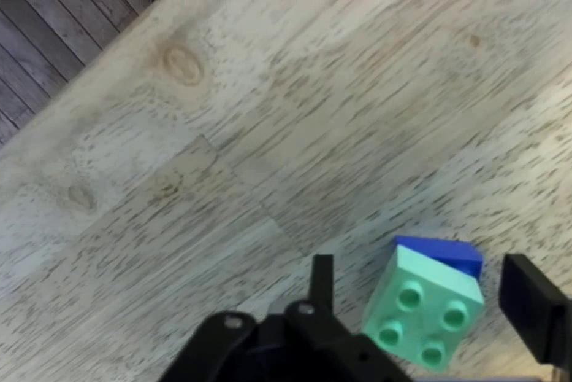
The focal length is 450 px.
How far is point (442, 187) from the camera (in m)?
0.175
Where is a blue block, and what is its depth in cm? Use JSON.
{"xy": [453, 252], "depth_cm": 16.8}
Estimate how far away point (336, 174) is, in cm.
17.3
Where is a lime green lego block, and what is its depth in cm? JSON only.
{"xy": [425, 306], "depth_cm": 14.6}
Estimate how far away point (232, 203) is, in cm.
17.7
